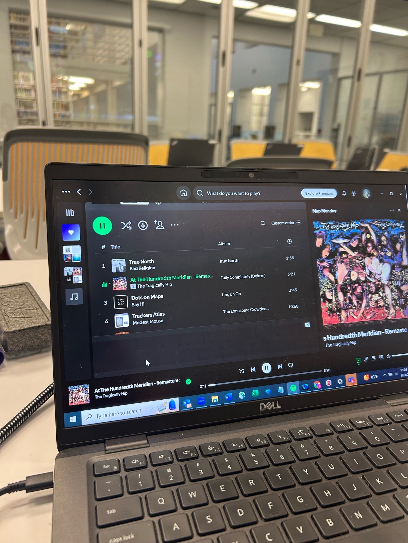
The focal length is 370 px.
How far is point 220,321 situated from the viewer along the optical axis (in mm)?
436

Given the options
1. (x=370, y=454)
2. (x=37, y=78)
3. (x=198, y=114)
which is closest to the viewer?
(x=370, y=454)

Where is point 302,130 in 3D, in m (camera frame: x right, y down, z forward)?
(1.22, -1.75, 4.57)

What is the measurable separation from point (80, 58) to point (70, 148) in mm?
2946

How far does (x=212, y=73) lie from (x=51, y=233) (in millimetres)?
4190

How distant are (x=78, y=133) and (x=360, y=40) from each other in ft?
14.6

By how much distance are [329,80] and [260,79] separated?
100 centimetres

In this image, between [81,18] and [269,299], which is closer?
[269,299]

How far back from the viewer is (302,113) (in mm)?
4445

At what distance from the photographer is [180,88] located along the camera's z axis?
4.03 metres

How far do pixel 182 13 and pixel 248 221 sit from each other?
427 centimetres

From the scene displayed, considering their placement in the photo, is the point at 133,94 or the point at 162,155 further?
the point at 133,94

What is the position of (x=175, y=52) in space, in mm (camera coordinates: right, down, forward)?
(-308, -2353, 3949)

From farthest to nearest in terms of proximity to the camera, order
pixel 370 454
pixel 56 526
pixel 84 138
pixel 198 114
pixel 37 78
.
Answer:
pixel 198 114
pixel 37 78
pixel 84 138
pixel 370 454
pixel 56 526

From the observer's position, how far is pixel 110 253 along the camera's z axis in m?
0.41

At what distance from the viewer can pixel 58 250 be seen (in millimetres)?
395

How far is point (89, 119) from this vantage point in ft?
12.4

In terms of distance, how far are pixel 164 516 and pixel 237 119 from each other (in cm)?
444

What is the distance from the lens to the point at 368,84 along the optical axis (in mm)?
4523

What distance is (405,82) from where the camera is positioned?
4.88m

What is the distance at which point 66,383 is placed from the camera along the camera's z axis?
1.26 feet

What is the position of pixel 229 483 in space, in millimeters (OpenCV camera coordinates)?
(24, 198, 342)

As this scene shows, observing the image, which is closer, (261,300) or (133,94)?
(261,300)
